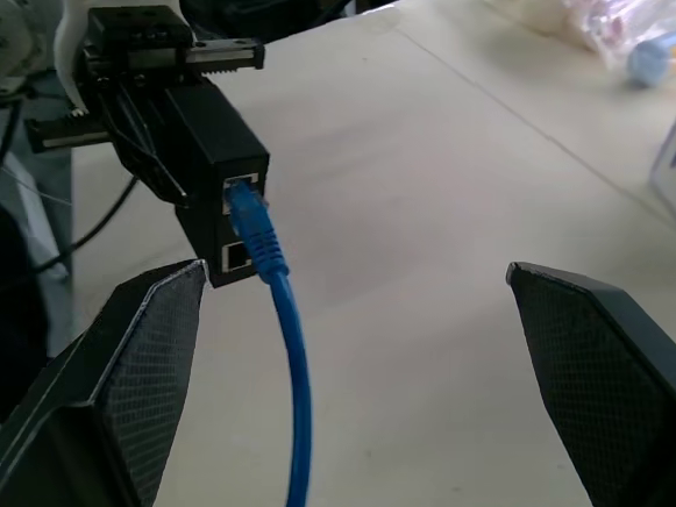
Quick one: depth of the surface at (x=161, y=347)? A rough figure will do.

The surface at (x=161, y=347) sits about 7 centimetres away.

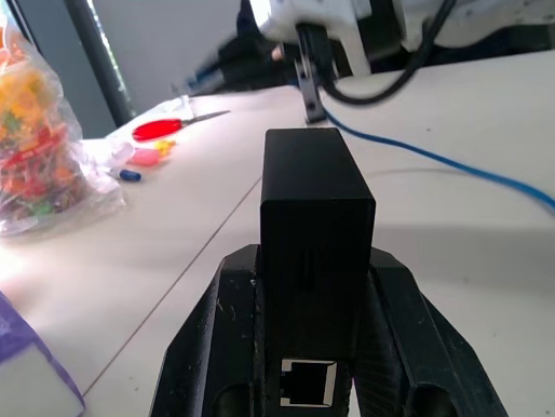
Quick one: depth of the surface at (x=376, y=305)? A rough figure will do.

The surface at (x=376, y=305) sits about 7 centimetres away.

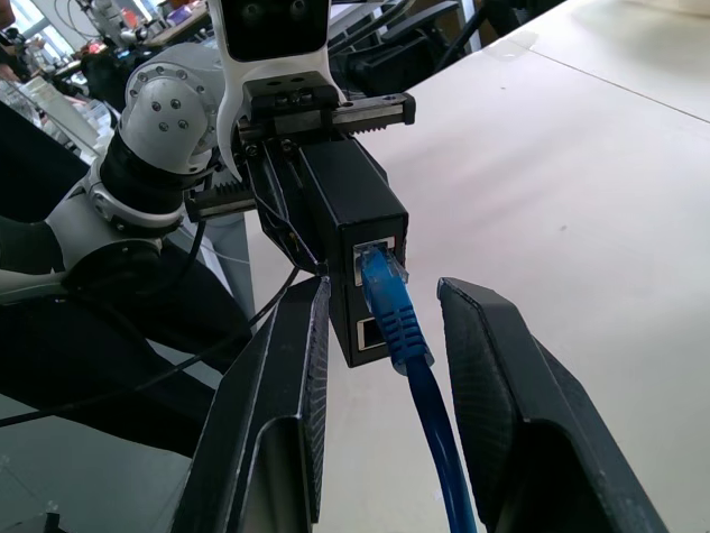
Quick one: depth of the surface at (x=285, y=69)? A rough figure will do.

The surface at (x=285, y=69) sits about 17 centimetres away.

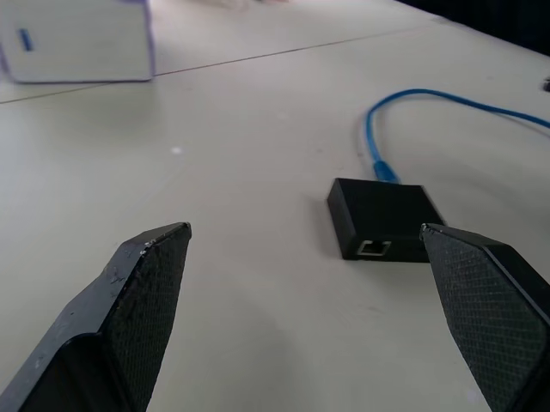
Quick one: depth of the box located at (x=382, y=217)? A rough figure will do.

The box located at (x=382, y=217) sits about 17 centimetres away.

